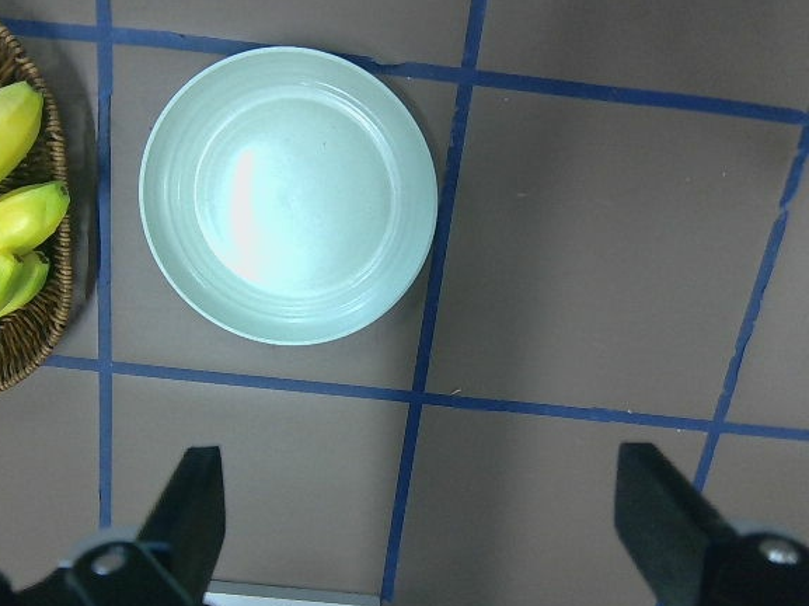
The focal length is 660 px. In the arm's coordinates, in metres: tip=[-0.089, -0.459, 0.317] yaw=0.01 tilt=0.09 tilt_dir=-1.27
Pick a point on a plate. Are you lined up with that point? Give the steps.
Plate: pixel (290, 191)
Spot straight below the gripper: (386, 228)
Error right in the picture ≈ -0.065 m
Error up in the picture ≈ 0.026 m
Picture right, in the arm's axes = (cos(yaw), sin(yaw)) = (cos(0.01), sin(0.01)) = (1.000, 0.010)
Picture up, in the arm's axes = (-sin(yaw), cos(yaw)) = (-0.010, 1.000)
Move = error right · picture right + error up · picture up = -0.065 · (1.000, 0.010) + 0.026 · (-0.010, 1.000) = (-0.065, 0.025) m
Target = tip + move = (-0.089, -0.459) + (-0.065, 0.025) = (-0.154, -0.434) m
Length of the move = √((-0.065)² + 0.025²) = 0.070 m
Lined up (within 0.02 m)? 0.070 ≥ 0.02, so no
